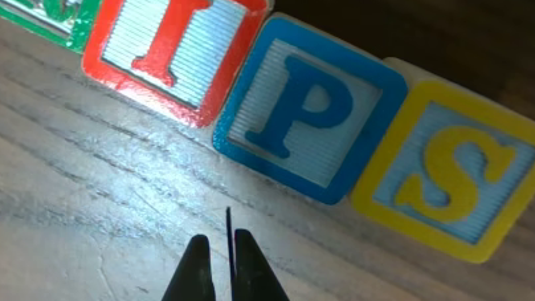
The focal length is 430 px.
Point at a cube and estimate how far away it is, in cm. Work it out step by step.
Position in the image: (317, 96)
Opposite edges: (240, 77), (378, 144)
Size in the image = sqrt((378 - 240)^2 + (144 - 77)^2) = 153 px
Real size ≈ 2.9 cm
Depth = focal length * real size / size in the image = 430 * 2.9 / 153 = 8.2 cm
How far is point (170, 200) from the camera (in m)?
0.128
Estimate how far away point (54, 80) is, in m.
0.124
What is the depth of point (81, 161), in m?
0.130
